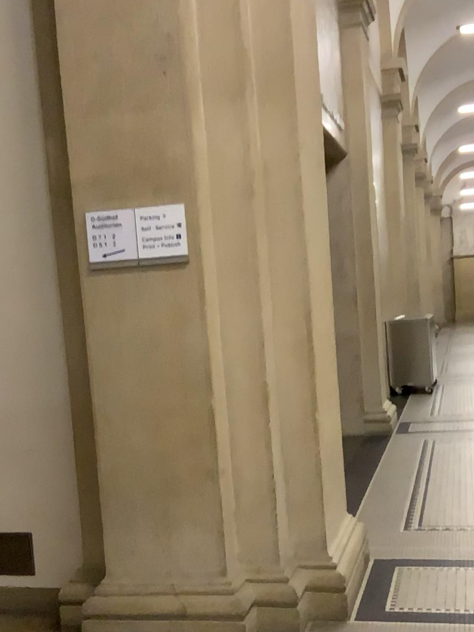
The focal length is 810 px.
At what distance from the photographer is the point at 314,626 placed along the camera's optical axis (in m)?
3.34

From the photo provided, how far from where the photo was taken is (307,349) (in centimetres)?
359

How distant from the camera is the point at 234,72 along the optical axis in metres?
3.40

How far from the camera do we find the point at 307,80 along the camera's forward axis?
3.54 metres

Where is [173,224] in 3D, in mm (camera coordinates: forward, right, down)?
(3306, -250, -366)

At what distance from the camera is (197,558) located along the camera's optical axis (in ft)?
11.1

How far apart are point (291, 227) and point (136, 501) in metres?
1.34

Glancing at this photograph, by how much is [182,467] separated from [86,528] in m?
0.70

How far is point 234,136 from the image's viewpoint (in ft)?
11.2

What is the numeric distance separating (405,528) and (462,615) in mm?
1281

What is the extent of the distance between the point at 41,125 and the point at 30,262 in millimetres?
617

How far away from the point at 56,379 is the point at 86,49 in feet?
4.78

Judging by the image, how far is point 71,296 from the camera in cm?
372

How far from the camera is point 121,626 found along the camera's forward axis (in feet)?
10.9

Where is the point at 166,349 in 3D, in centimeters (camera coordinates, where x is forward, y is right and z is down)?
(335, -29, 14)

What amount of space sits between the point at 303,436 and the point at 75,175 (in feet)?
4.88

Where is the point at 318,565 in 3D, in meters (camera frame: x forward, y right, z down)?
(3.57, 0.36, 1.12)

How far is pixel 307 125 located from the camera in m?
3.53
